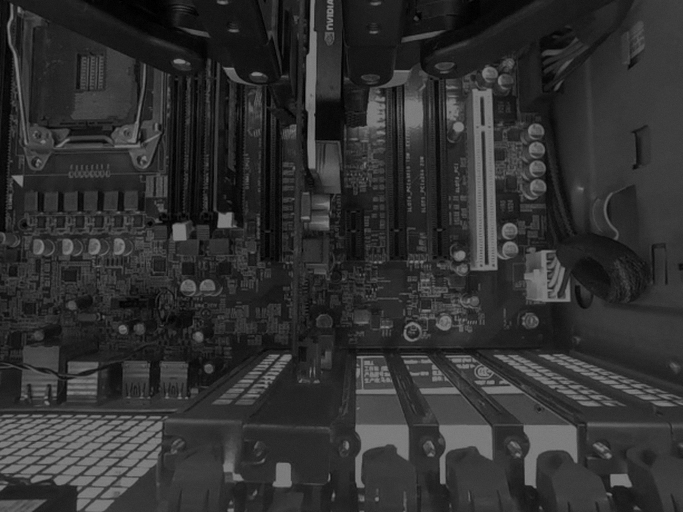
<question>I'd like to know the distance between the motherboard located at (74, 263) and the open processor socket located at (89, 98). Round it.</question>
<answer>around 9 cm</answer>
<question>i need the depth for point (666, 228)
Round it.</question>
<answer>around 14 cm</answer>
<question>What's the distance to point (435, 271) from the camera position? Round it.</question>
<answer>around 21 cm</answer>
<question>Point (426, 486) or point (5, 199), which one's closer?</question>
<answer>point (426, 486)</answer>
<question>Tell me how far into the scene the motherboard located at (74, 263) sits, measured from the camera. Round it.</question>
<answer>around 22 cm</answer>
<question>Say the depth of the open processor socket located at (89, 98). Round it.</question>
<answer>around 22 cm</answer>
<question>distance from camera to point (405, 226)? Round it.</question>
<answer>around 22 cm</answer>
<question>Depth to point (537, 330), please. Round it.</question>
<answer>around 21 cm</answer>
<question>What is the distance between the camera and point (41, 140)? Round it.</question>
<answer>around 22 cm</answer>
